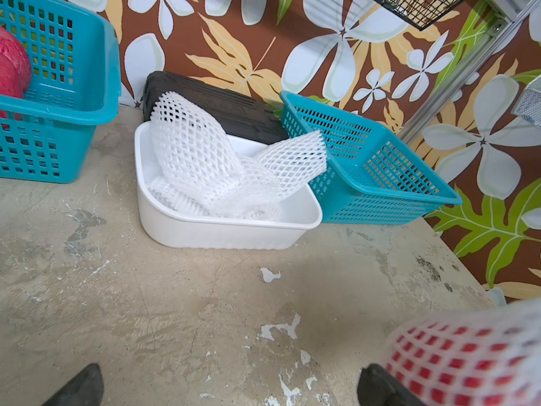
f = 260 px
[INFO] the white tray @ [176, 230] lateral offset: 2.3 in left
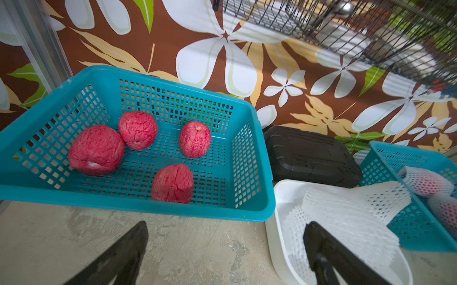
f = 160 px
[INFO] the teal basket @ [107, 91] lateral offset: 9.8 in left
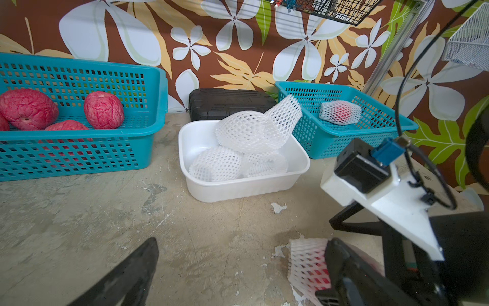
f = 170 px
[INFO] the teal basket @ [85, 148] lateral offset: 8.9 in left
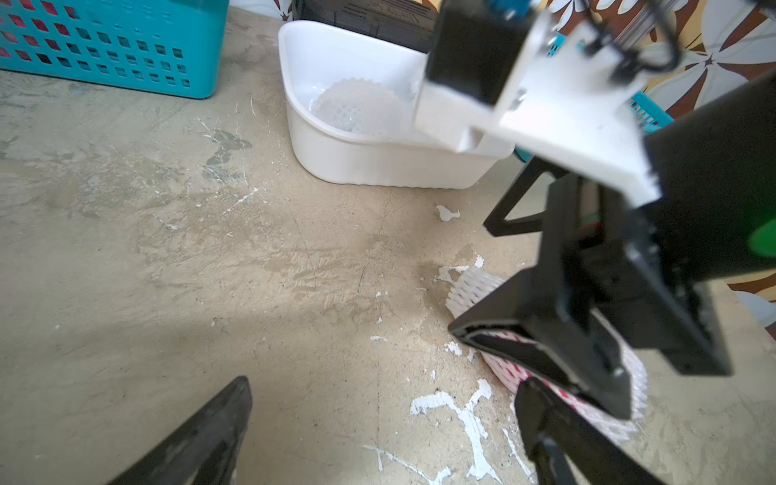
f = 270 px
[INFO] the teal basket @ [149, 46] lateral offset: 6.9 in left
